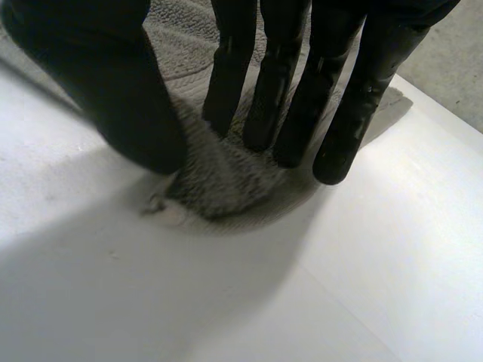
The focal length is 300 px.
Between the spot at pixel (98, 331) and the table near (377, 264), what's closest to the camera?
spot at pixel (98, 331)
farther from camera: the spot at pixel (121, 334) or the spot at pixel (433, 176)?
spot at pixel (433, 176)
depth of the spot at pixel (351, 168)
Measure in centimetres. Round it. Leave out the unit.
19
